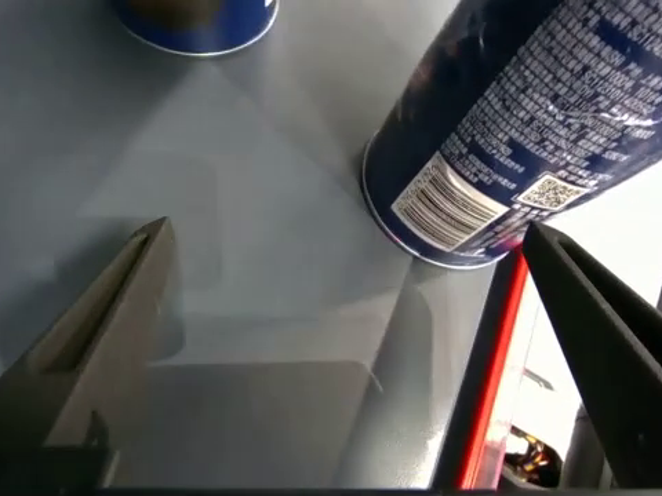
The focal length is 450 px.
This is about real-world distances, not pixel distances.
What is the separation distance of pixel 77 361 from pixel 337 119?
0.12 metres

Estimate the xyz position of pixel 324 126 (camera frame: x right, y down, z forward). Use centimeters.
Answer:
(-0.2, -4.5, 16.9)

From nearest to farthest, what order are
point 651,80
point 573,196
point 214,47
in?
point 651,80
point 573,196
point 214,47

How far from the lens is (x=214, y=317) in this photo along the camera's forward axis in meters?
0.14

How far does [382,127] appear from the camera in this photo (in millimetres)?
160

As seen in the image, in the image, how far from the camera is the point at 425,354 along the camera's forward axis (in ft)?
0.47

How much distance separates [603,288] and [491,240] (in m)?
0.04

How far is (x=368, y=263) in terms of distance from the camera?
152 mm

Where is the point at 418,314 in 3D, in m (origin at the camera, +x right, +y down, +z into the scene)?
(0.029, 0.022, 0.149)

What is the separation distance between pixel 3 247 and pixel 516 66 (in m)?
0.14

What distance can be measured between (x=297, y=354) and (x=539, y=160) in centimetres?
8.4

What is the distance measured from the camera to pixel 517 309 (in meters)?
0.16

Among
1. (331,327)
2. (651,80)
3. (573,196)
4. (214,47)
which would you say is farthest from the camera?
(214,47)

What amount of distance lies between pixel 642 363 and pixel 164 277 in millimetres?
107

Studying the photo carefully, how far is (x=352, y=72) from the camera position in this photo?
0.18 meters

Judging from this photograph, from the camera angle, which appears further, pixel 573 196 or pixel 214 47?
pixel 214 47

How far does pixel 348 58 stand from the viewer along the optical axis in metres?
0.18

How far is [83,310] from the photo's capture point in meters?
0.09

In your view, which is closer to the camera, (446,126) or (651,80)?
(651,80)

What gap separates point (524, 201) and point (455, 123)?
2.8cm

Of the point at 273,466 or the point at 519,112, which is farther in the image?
the point at 273,466

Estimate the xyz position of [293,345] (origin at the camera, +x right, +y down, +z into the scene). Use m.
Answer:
(-0.012, 0.030, 0.137)

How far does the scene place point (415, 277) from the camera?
154mm
